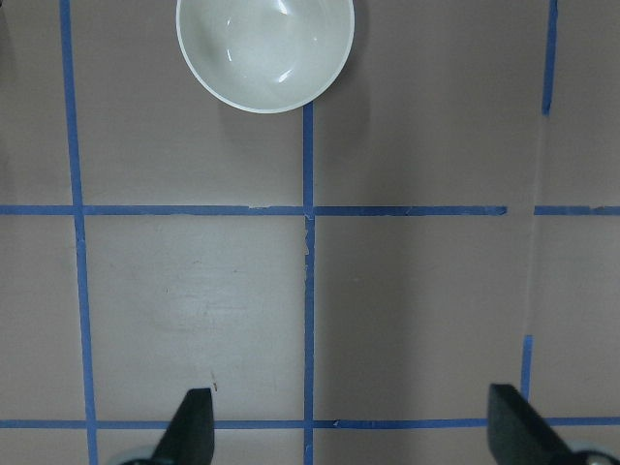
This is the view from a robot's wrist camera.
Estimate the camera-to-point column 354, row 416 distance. 50.2 centimetres.
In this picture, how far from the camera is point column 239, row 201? 46.8 centimetres.
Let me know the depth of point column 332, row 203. 46.9 centimetres.
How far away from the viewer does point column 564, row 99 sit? 45.8 centimetres.
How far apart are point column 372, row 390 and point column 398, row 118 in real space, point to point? 29.5 centimetres.
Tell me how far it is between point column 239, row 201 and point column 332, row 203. 9.7 centimetres.
